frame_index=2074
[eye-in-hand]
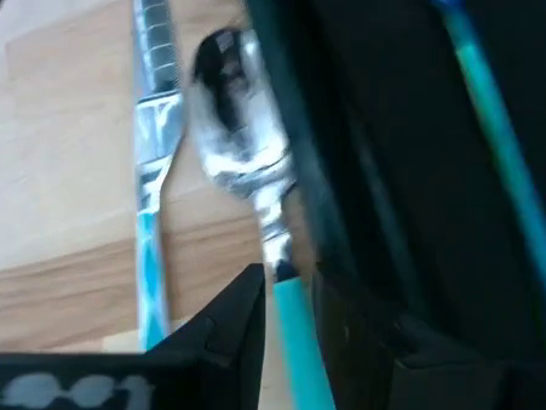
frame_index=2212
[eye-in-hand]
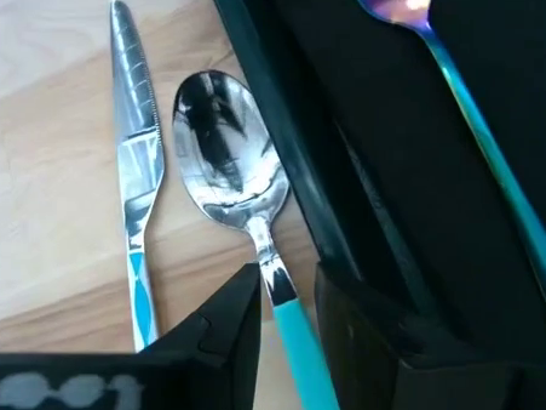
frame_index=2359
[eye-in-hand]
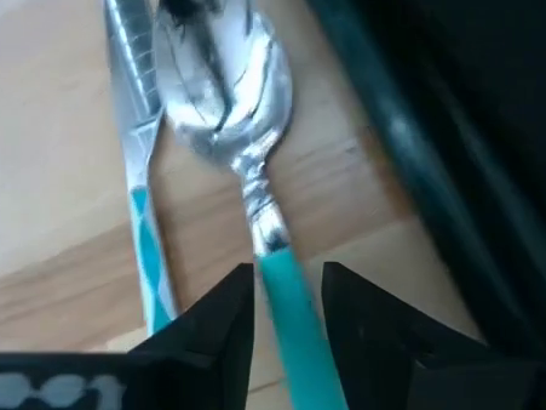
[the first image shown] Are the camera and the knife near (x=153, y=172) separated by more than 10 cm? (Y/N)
Y
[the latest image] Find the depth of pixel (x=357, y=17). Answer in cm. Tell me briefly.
I'd estimate 11 cm.
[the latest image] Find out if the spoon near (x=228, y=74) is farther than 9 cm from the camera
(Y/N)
Y
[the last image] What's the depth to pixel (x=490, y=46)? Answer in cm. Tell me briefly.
The depth is 11 cm.
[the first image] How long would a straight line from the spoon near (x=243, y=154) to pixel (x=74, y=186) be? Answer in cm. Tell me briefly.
It comes to 7 cm.
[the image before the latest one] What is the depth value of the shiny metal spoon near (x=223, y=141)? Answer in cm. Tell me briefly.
The shiny metal spoon near (x=223, y=141) sits about 15 cm away.
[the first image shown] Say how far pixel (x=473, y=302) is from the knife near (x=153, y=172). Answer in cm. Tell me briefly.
About 12 cm, straight-line.
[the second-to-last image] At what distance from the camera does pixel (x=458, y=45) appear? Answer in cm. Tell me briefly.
I'd say 14 cm.
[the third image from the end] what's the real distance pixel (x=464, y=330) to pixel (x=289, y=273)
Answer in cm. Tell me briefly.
Approximately 6 cm.
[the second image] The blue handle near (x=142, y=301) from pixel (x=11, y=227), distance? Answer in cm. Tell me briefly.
Estimated: 7 cm.
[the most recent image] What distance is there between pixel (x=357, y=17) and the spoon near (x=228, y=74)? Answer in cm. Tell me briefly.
Approximately 4 cm.
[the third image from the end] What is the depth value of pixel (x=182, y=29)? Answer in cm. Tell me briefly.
It's 15 cm away.
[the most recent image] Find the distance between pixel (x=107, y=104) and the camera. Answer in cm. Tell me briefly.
Looks like 14 cm.
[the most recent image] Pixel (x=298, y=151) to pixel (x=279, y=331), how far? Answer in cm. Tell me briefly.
Just about 5 cm.
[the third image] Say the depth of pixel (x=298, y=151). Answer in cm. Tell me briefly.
Close to 12 cm.
